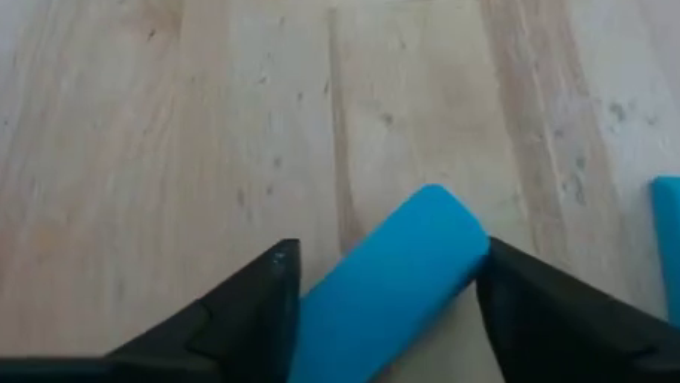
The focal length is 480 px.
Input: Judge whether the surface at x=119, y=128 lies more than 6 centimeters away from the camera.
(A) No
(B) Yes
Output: B
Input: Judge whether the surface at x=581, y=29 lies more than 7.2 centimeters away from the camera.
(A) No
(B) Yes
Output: B
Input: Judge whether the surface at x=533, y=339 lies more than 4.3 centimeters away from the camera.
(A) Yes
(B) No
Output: A
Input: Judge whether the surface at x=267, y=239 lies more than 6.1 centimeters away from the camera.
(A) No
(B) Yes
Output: B
